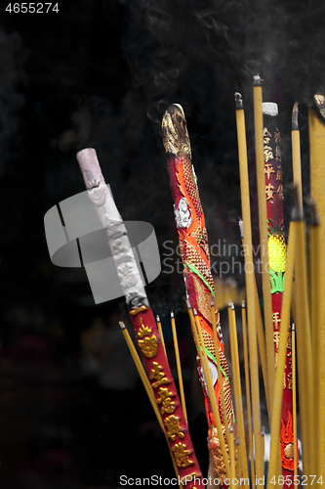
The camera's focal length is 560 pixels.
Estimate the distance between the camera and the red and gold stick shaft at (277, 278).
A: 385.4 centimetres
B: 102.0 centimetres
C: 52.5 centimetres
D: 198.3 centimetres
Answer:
C
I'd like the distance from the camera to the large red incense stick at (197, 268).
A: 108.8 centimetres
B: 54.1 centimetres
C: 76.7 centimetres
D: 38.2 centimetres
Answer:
B
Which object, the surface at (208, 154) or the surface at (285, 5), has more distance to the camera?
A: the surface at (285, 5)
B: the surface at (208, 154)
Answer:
B
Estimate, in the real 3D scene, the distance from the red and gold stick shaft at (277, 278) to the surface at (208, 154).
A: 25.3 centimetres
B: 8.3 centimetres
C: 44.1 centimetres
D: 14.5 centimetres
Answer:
A
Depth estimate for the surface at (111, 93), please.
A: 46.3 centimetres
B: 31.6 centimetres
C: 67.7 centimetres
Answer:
C
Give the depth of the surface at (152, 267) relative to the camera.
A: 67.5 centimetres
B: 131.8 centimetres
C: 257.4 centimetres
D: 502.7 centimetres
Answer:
A
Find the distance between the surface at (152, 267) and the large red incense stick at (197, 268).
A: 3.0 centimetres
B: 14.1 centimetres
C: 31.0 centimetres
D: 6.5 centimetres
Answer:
B
